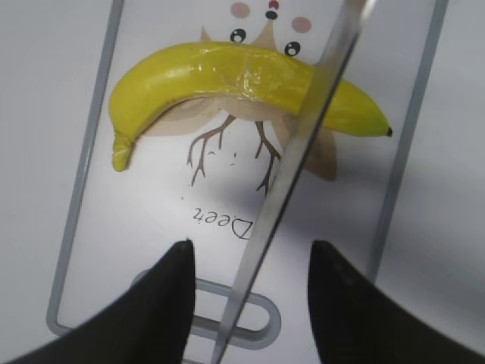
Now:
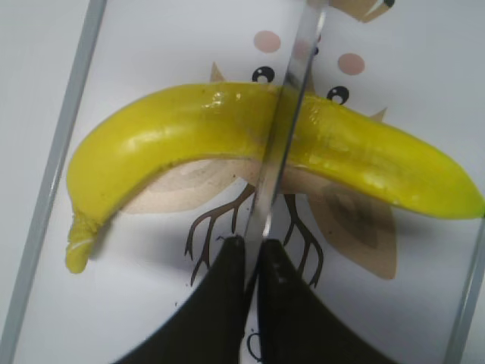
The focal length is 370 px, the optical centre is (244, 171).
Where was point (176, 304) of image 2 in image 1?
[183, 199]
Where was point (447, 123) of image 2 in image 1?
[373, 66]
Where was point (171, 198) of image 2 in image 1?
[177, 125]
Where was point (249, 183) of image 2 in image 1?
[230, 114]
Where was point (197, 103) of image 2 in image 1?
[187, 54]
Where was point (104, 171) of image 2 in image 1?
[130, 101]
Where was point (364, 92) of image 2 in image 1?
[311, 45]
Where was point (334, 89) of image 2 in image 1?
[289, 44]
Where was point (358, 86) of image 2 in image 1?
[307, 41]
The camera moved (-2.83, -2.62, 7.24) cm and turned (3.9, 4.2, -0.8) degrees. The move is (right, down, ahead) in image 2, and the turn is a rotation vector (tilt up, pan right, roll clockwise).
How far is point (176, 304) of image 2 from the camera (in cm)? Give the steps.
Same point in image 1: (183, 199)
Lens distortion: small
Corrected for the turn = (183, 199) rotated by (-3.9, -4.2, 0.8) degrees = (154, 224)
Disparity in y = 224 - 304 = -80 px
Pixels from centre = 224 - 171 = 53 px
Depth = (focal length · move down - pixels from centre · move ahead) / disparity = (370 · (-2.62) - 53 · 7.24) / (-80) = (-969.4 - 383.72) / (-80) = -1353.12 / (-80) = 16.9 cm
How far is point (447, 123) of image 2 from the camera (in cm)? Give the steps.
Same point in image 1: (373, 66)
Lens distortion: small
Corrected for the turn = (373, 66) rotated by (-3.9, -4.2, 0.8) degrees = (343, 96)
Disparity in x = 343 - 447 = -104 px
Pixels from centre = 343 - 244 = 99 px
Depth = (focal length · move right - pixels from centre · move ahead) / disparity = (370 · (-2.83) - 99 · 7.24) / (-104) = (-1047.1 - 716.76) / (-104) = -1763.86 / (-104) = 17.0 cm
